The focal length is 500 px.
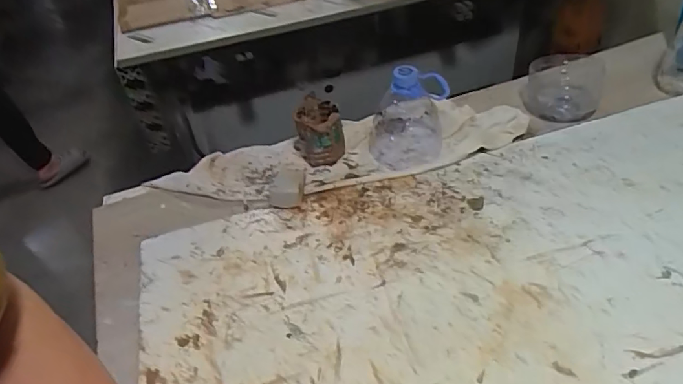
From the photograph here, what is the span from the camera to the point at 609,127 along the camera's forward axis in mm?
710

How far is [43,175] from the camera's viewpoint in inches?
89.73

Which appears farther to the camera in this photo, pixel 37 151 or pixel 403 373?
pixel 37 151

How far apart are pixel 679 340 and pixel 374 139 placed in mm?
442

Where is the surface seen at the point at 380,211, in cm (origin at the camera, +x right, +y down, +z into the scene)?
(4.9, 2.5, 63.1)

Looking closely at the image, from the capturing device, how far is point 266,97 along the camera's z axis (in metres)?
1.73

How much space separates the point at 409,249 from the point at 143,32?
1024 mm

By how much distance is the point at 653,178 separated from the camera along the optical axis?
0.62m

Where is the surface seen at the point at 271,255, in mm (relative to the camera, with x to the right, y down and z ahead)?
(-82, 74, 592)

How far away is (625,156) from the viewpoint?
2.154ft

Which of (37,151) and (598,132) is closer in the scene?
(598,132)

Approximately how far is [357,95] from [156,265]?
1217 millimetres

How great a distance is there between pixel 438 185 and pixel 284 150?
238 millimetres

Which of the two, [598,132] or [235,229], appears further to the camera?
[598,132]

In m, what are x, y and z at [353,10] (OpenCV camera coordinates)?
(0.030, -0.454, 1.258)

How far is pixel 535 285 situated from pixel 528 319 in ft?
0.15

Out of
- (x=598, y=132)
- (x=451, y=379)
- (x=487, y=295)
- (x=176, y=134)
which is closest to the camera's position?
(x=451, y=379)

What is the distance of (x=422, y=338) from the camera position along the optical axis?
489 millimetres

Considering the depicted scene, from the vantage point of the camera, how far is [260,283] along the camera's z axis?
1.831 ft

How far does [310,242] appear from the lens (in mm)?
602

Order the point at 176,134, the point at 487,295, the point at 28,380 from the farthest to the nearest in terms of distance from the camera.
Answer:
the point at 176,134
the point at 487,295
the point at 28,380

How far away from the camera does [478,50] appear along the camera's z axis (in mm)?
1976

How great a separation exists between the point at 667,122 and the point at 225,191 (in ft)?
2.02
